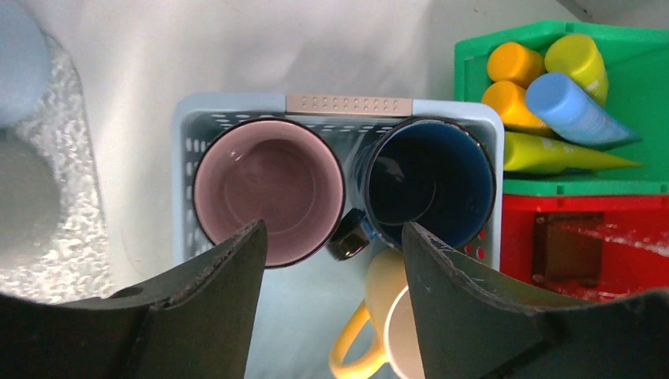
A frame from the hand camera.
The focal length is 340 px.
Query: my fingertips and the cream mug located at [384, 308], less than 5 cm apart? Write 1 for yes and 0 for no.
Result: 0
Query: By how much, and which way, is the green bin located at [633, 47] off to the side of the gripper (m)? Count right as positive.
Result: 0.221
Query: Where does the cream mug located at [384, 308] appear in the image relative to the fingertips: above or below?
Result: below
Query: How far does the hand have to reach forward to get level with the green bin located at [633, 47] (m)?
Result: 0.159
